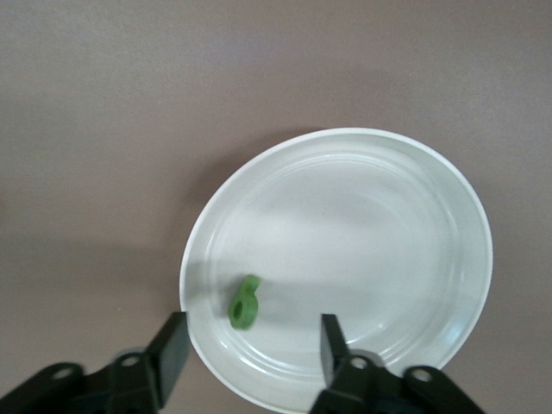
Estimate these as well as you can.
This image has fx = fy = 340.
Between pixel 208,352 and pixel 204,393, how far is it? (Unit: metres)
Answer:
A string stretched from pixel 204,393 to pixel 208,352 would measure 0.060 metres.
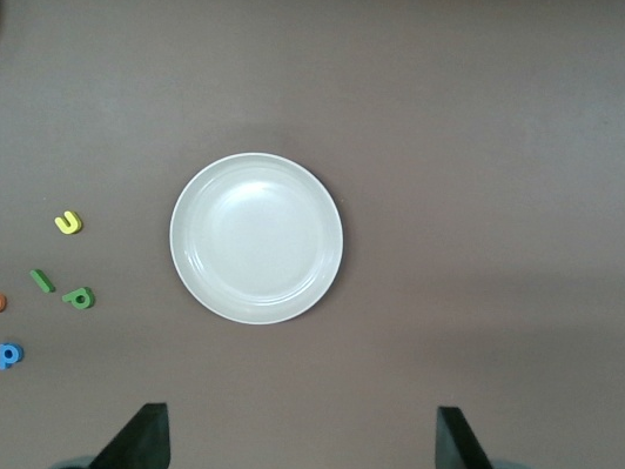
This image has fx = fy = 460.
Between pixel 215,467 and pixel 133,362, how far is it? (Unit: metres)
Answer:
A string stretched from pixel 133,362 to pixel 215,467 would measure 0.175 metres.
